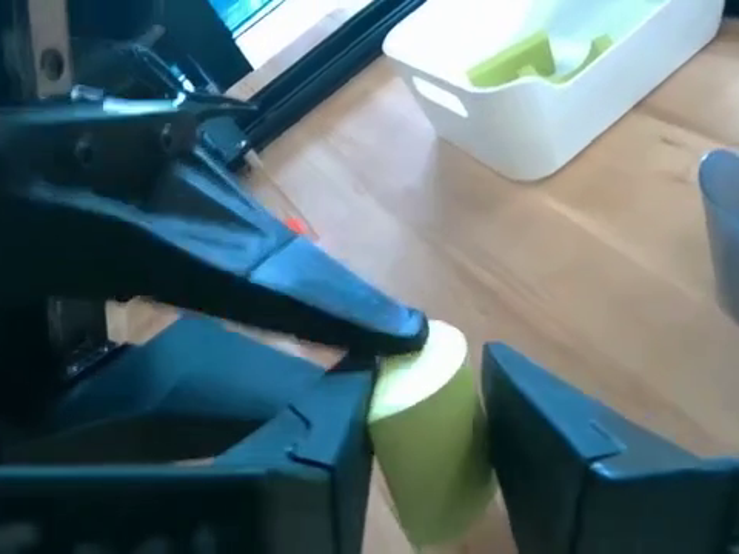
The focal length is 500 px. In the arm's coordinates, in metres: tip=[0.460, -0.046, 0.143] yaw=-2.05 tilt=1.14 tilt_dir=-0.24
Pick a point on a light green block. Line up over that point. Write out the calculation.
Light green block: at (424, 403)
Spot straight below the gripper: (432, 363)
Offset right in the picture ≈ 0.003 m
Offset up in the picture ≈ -0.017 m
Picture right, in the arm's axes = (cos(yaw), sin(yaw)) = (cos(-2.05), sin(-2.05)) = (-0.461, -0.887)
Picture up, in the arm's axes = (-sin(yaw), cos(yaw)) = (0.887, -0.461)
Move = offset right · picture right + offset up · picture up = 0.003 · (-0.461, -0.887) + (-0.017) · (0.887, -0.461) = (-0.016, 0.005) m
Goal = tip + move = (0.460, -0.046) + (-0.016, 0.005) = (0.444, -0.041) m
Length of the move = √((-0.016)² + 0.005²) = 0.017 m
Lined up before moving (within 0.02 m)? 0.017 < 0.02, so yes
